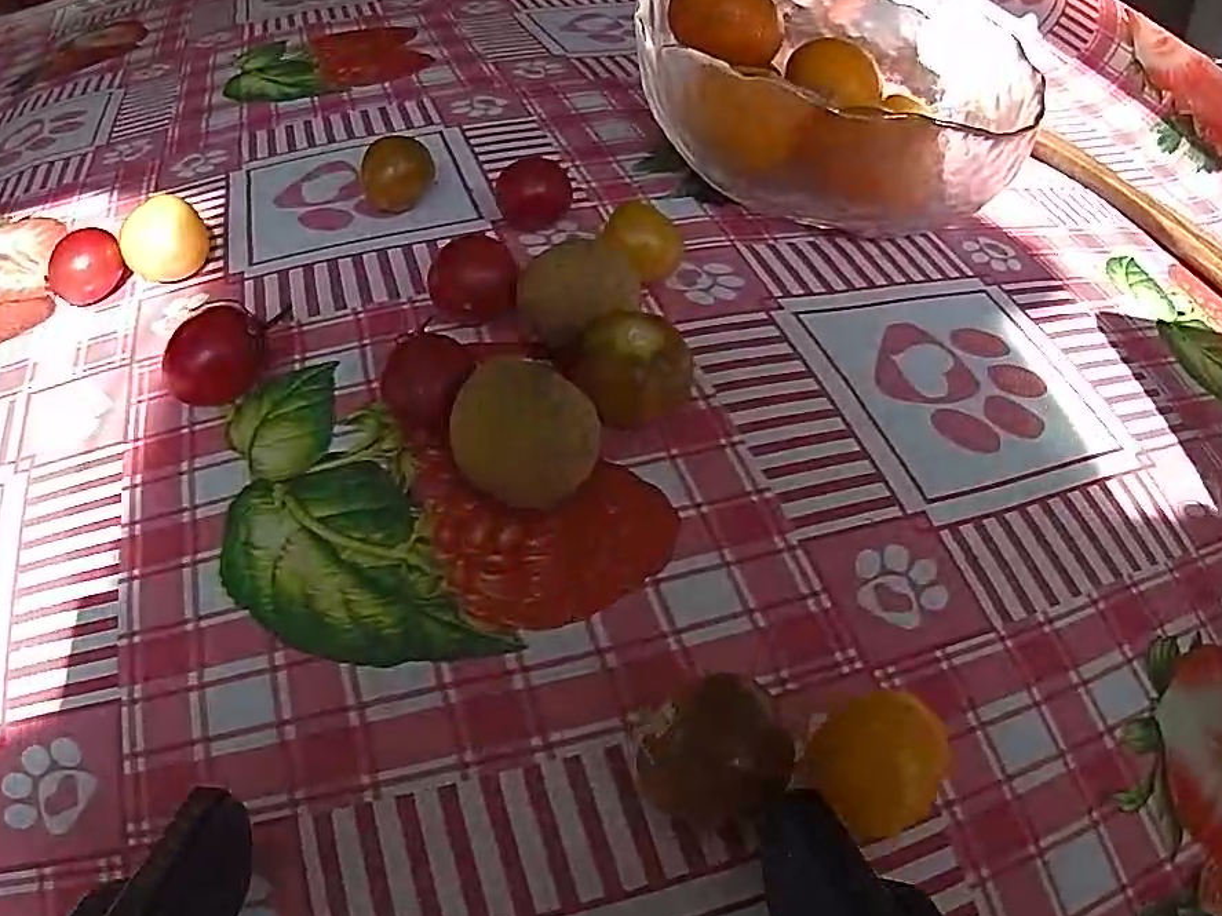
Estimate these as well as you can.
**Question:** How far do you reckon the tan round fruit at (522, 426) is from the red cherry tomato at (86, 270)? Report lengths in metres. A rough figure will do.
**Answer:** About 0.14 m

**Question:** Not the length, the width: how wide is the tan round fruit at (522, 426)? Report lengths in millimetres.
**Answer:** About 27 mm

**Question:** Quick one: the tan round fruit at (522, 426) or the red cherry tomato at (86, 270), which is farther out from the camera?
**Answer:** The red cherry tomato

